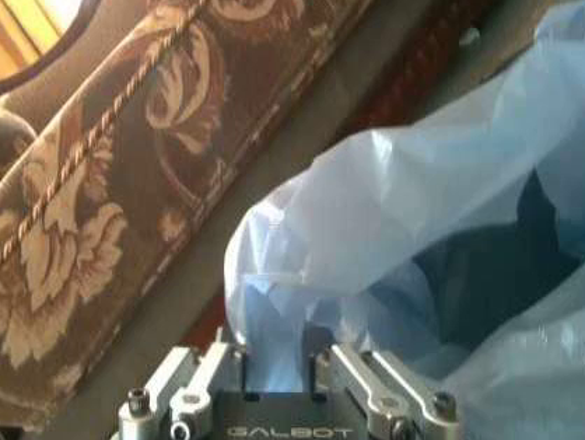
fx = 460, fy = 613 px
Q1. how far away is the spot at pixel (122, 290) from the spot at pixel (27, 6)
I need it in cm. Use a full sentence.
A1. In the real scene, the spot at pixel (27, 6) and the spot at pixel (122, 290) are separated by 164.9 cm, point to point.

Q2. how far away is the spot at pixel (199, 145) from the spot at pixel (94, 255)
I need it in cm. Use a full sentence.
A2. In the real scene, the spot at pixel (94, 255) and the spot at pixel (199, 145) are separated by 17.6 cm, point to point.

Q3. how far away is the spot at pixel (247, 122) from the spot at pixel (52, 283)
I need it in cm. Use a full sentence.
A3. In the real scene, the spot at pixel (52, 283) and the spot at pixel (247, 122) are separated by 30.3 cm, point to point.

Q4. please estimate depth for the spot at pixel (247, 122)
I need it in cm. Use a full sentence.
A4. The estimated depth of the spot at pixel (247, 122) from the camera is 65.0 cm.

